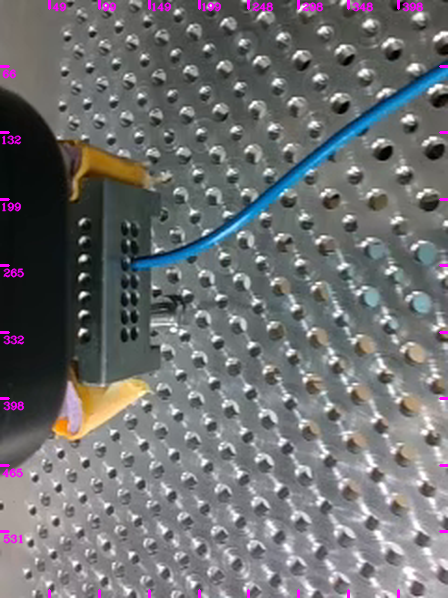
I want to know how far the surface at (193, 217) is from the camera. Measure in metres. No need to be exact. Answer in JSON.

{"value_m": 0.28}

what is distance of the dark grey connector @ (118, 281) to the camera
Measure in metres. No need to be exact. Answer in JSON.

{"value_m": 0.12}

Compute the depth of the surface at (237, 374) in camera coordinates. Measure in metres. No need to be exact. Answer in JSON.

{"value_m": 0.27}

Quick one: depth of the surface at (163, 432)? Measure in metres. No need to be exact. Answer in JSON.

{"value_m": 0.30}

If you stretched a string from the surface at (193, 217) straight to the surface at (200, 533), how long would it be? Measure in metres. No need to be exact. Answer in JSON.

{"value_m": 0.16}

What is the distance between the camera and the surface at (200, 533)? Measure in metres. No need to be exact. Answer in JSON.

{"value_m": 0.28}

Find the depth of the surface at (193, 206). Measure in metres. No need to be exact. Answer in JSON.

{"value_m": 0.28}

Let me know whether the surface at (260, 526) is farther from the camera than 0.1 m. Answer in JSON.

{"value": true}

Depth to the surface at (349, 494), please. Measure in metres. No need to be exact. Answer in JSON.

{"value_m": 0.24}

